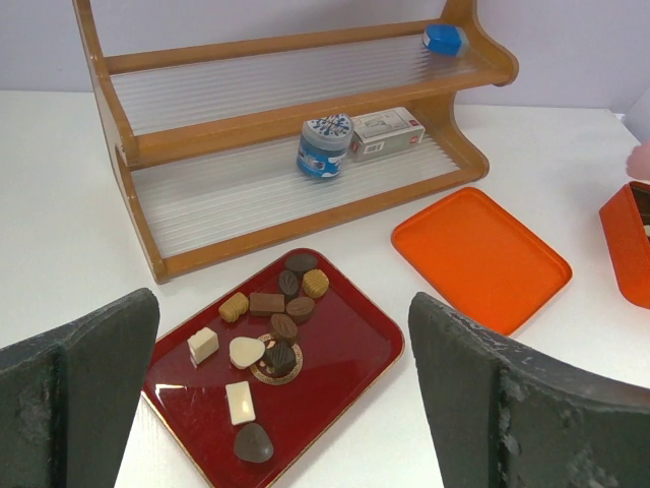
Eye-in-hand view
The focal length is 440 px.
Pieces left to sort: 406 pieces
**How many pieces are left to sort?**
406 pieces

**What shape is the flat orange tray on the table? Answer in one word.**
Rectangular

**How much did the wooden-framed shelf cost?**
The photo doesn't show what the shelf cost, so I can't tell.

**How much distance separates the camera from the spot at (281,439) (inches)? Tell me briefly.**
It's about 15.4 in away.

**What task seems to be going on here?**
The gripper seems to be about to pick up or sort the chocolates on the dark red tray.

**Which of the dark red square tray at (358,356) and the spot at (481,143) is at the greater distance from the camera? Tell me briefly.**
Farther: the spot at (481,143)

